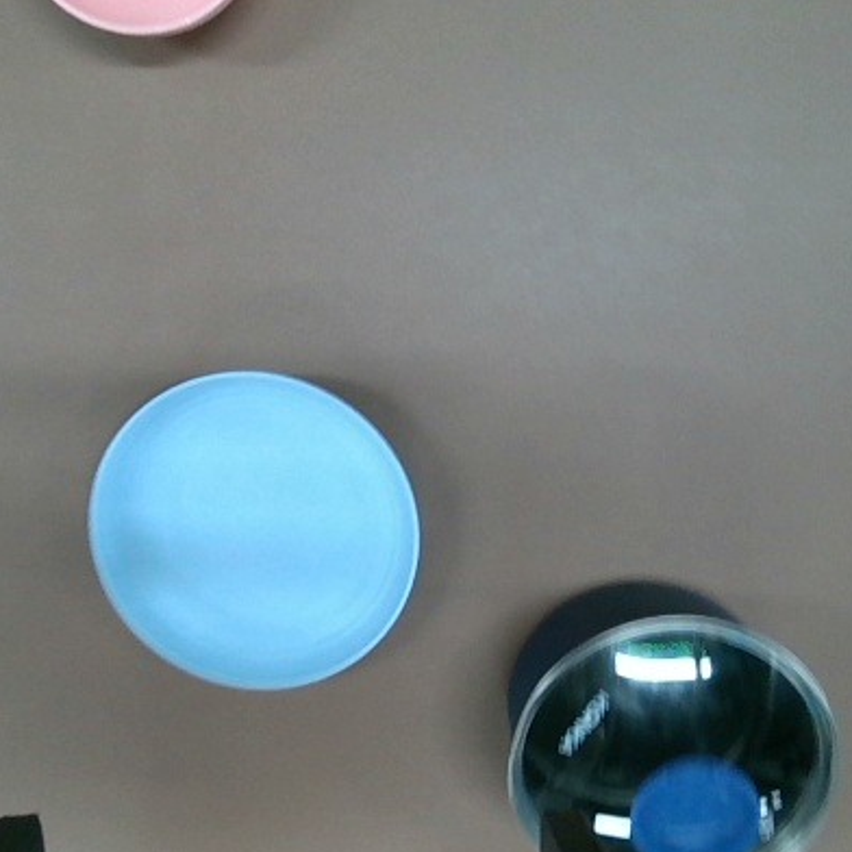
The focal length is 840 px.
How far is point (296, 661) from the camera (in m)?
0.534
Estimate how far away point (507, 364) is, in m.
0.484
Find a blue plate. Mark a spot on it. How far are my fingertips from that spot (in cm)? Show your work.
Where the fingertips would meet: at (293, 826), depth: about 16.4 cm
Blue plate: at (253, 527), depth: about 52.2 cm
Forward = object depth - fingertip depth = 52.2 - 16.4 = 35.8 cm
Right of the fingertips: about -4.8 cm
Down from the fingertips: about -5.6 cm
Straight-line distance = sqrt(forward^2 + right^2 + down^2) = sqrt(35.8^2 + (-4.8)^2 + (-5.6)^2) = 36.6 cm
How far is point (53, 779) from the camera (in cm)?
58.1
